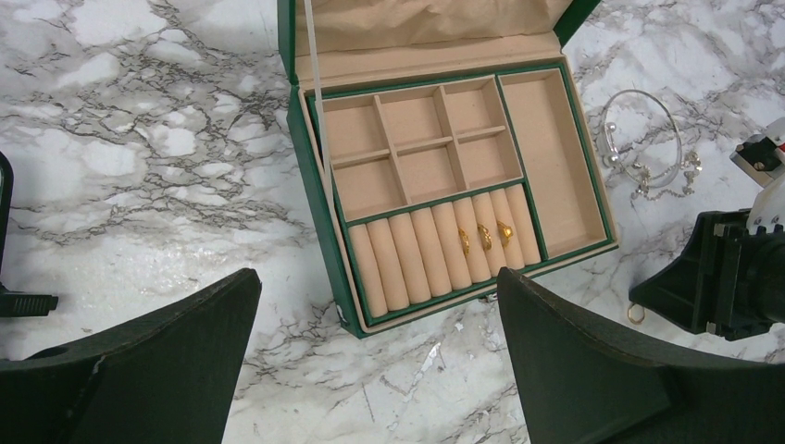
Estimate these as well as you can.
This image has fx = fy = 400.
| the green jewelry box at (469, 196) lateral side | Right |
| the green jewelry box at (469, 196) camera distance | 293 millimeters |
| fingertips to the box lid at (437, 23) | 199 millimeters |
